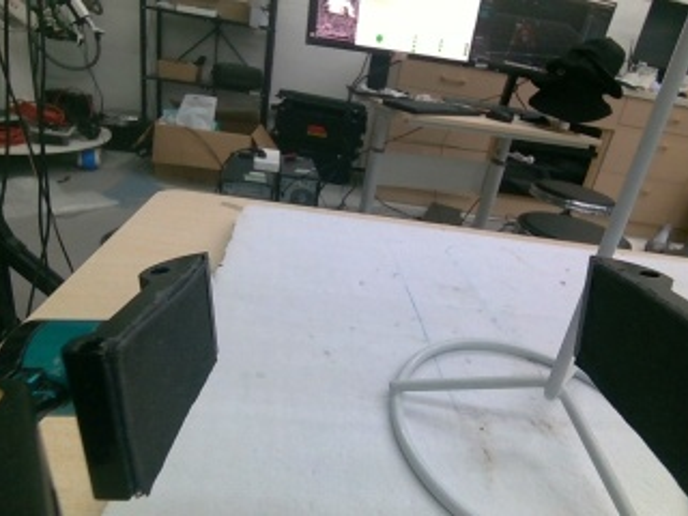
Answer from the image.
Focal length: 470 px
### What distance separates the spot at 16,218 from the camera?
Roughly 187.6 centimeters.

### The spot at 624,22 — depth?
Roughly 282.9 centimeters.

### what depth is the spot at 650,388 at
Roughly 8.3 centimeters.

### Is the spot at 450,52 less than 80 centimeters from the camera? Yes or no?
No.

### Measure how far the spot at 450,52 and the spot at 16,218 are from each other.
Roughly 182.5 centimeters.

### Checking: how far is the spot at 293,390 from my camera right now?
Roughly 22.6 centimeters.

